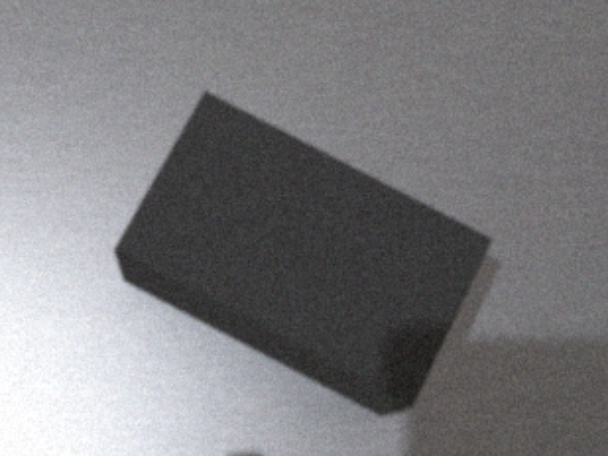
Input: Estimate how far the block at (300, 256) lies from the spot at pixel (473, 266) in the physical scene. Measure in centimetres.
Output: 3.5
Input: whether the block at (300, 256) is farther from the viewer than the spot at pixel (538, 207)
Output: Nope
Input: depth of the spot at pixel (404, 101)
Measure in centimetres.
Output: 24.3
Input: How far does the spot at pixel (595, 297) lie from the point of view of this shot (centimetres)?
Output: 23.6
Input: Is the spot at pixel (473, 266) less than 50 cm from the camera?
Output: Yep
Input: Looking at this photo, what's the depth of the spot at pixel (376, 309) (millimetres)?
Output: 194
